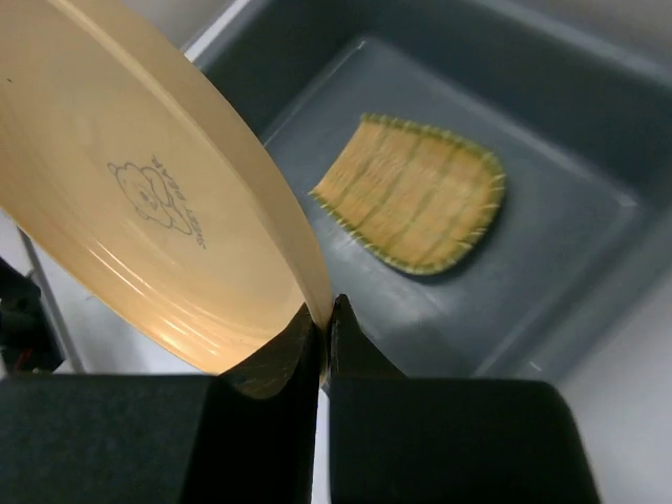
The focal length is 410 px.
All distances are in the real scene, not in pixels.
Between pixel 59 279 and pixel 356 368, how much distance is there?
31.16 inches

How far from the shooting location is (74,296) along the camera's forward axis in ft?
2.215

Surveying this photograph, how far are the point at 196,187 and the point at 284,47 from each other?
48.0 cm

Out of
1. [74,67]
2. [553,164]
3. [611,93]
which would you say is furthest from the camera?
[553,164]

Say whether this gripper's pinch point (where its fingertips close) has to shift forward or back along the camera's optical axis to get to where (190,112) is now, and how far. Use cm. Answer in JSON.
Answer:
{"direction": "back", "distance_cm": 6.0}

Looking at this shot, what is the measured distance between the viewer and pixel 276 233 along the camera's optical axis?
10.3 centimetres

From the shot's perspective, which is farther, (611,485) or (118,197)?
(611,485)

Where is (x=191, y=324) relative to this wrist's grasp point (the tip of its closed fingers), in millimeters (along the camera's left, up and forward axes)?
(76, -21, 70)

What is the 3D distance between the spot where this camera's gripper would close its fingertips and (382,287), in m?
0.340

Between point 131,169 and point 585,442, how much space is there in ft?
1.423

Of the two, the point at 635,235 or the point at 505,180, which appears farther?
the point at 505,180

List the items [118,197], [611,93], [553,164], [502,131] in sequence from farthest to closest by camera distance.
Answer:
[502,131]
[553,164]
[611,93]
[118,197]

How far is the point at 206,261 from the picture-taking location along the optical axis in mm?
188

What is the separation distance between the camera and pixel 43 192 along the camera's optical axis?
0.194m

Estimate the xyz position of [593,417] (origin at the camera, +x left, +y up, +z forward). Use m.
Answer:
(-0.234, -0.159, 0.384)

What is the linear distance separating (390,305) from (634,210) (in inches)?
10.45

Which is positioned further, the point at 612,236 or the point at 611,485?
the point at 612,236

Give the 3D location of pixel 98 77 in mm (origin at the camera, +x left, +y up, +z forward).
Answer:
(78, 54, 129)

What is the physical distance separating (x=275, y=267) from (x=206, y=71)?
0.448 m

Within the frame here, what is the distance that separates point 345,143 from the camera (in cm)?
56.2

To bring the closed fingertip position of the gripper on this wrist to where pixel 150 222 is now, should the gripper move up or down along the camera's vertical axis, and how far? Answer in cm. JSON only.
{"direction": "up", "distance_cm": 3.1}

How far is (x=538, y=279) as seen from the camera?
1.399 feet

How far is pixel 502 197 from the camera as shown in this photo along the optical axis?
0.464m

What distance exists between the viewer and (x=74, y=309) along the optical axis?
2.188 feet

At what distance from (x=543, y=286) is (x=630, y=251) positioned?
0.142m

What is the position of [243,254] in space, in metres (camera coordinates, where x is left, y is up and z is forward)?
(0.041, -0.002, 0.166)

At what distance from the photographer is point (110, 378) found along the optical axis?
0.034m
